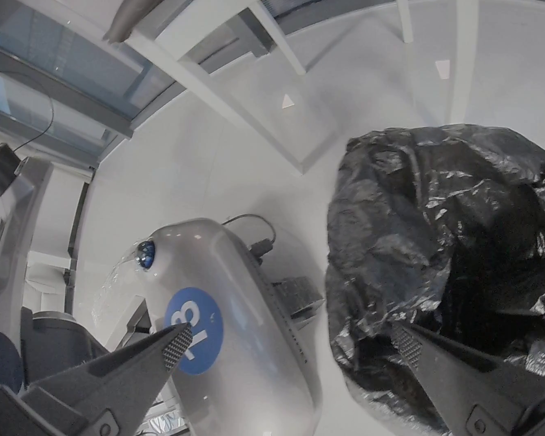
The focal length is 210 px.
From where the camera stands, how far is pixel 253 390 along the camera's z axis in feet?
0.541

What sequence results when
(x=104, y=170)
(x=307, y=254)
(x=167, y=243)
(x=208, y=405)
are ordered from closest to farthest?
(x=208, y=405)
(x=167, y=243)
(x=307, y=254)
(x=104, y=170)

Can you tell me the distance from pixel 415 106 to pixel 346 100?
0.556 feet

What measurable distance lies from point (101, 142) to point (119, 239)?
154.4 cm

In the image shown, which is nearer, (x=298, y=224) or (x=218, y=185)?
(x=298, y=224)

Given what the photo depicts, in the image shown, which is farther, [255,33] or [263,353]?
[255,33]

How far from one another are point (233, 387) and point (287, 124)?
22.83 inches

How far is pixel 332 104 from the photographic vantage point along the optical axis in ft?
1.600

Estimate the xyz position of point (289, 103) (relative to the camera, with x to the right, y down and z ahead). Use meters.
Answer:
(0.047, -0.337, 0.573)

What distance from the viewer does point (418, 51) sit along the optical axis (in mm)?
379

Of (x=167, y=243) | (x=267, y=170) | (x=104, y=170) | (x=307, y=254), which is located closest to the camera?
(x=167, y=243)

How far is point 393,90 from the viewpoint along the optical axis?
1.307 ft

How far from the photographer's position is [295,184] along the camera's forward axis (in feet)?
1.604

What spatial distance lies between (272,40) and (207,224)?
0.810 meters

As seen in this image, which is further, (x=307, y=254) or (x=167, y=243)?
(x=307, y=254)

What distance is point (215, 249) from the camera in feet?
0.848

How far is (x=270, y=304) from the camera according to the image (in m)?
0.227

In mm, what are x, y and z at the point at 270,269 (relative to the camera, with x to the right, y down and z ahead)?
(-5, 117, 470)

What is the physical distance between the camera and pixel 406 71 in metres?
0.390

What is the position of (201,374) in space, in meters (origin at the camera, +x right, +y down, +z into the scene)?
(-0.080, 0.168, 0.190)

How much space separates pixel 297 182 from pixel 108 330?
0.594 m

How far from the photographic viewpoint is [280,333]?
202 millimetres

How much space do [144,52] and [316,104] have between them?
435 millimetres
